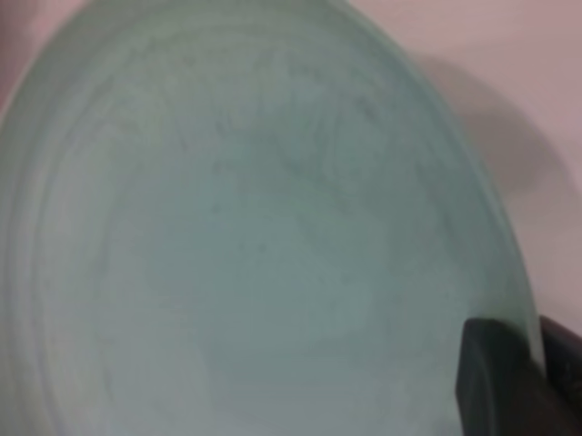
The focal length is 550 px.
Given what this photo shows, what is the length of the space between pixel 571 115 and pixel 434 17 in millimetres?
59

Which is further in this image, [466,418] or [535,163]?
[535,163]

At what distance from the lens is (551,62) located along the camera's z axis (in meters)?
0.18

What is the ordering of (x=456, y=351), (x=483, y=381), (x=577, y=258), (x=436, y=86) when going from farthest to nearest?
1. (x=436, y=86)
2. (x=577, y=258)
3. (x=456, y=351)
4. (x=483, y=381)

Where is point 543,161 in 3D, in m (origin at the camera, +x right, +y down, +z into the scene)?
(0.083, -0.020, 0.180)

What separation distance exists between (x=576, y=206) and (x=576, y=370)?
88 millimetres

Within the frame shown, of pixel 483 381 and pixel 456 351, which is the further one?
pixel 456 351

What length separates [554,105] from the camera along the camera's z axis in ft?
0.58

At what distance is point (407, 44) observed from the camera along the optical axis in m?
0.20

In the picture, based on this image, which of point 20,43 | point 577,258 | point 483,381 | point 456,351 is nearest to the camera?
point 483,381

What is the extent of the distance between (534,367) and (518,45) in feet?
0.39

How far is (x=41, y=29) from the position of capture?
320 mm

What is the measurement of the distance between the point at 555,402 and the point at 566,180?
0.10m

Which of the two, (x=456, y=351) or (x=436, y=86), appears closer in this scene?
(x=456, y=351)

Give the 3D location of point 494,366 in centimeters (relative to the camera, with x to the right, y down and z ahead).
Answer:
(3.9, 2.7, 10.3)

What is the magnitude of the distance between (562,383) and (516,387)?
0.01 metres

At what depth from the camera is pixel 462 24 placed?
193 mm

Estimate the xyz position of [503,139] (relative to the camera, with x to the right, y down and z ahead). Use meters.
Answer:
(0.072, -0.028, 0.186)

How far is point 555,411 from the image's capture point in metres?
0.09

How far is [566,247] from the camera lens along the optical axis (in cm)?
17.5

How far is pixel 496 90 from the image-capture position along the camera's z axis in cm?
18.7

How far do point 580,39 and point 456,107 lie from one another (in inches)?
1.64

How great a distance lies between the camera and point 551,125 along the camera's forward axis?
17.8 cm
